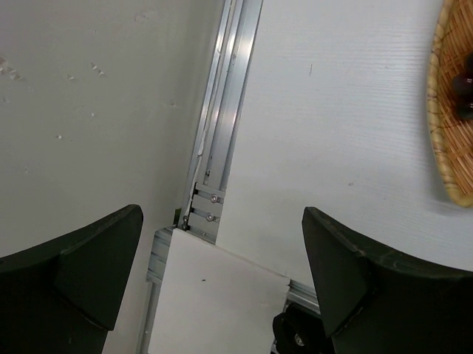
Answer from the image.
Check whether the wicker basket located at (451, 133) sits less than 30 cm away from the jaw tips.
a) No
b) Yes
b) Yes
